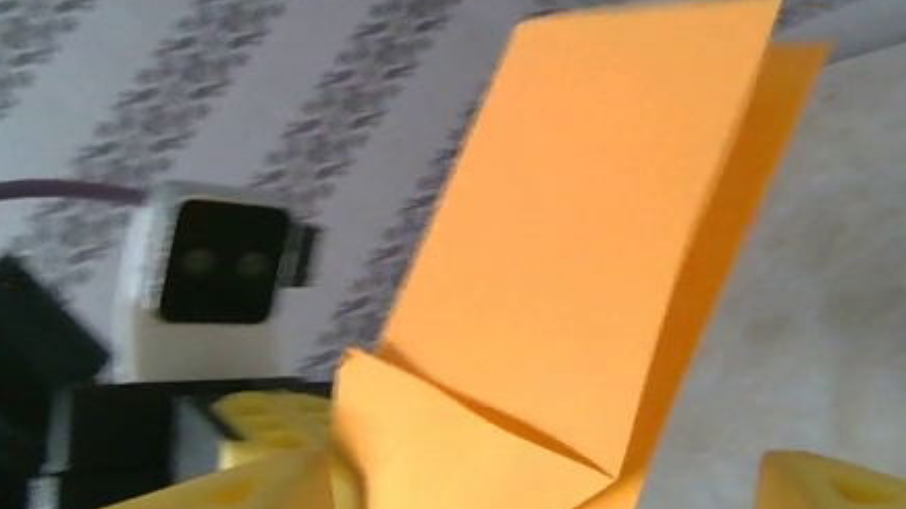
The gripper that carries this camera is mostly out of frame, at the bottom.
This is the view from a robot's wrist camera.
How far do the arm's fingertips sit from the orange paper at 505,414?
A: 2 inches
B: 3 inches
B: 3 inches
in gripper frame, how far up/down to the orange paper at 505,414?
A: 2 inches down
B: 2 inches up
A: 2 inches down
